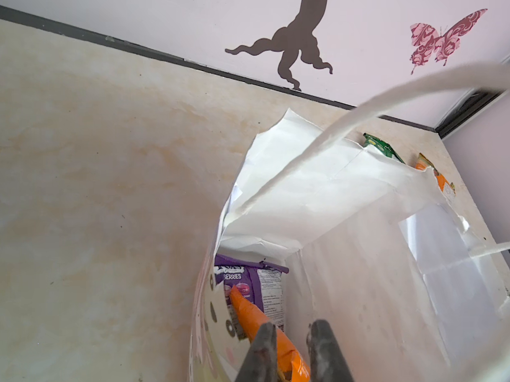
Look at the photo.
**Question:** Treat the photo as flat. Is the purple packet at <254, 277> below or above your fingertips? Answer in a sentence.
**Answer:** The purple packet at <254, 277> appears above the fingertips in the photo.

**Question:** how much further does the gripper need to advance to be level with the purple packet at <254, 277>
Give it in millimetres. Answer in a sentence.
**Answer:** The remaining forward travel before the fingers are even with the purple packet at <254, 277> is 183 millimetres.

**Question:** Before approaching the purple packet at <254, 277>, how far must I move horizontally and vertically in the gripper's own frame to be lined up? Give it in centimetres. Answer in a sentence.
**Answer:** The sideways and vertical offset from the gripper's axis to the purple packet at <254, 277> is 4.0 centimetres to the left and 15.0 centimetres down.

